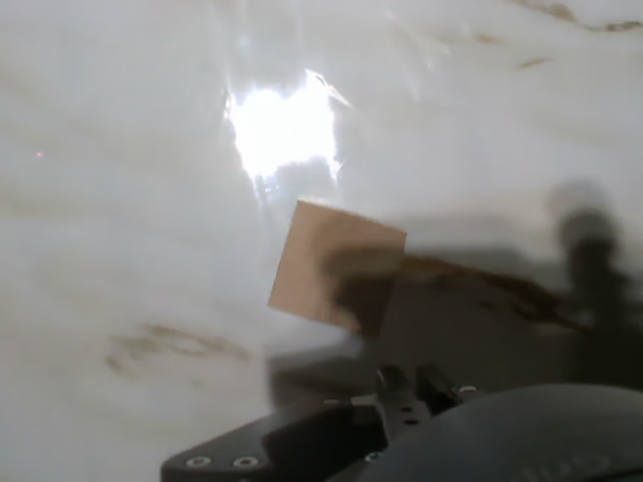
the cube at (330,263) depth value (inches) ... 10
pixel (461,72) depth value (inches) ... 12
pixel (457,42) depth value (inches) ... 12
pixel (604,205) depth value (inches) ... 12
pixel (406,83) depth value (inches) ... 12
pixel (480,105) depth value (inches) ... 12
